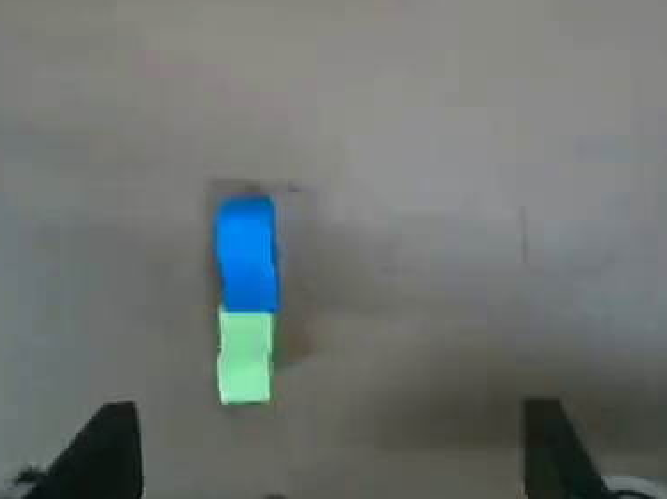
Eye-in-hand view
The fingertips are 12.4 cm off the table.
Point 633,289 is 0.0 cm above the table.
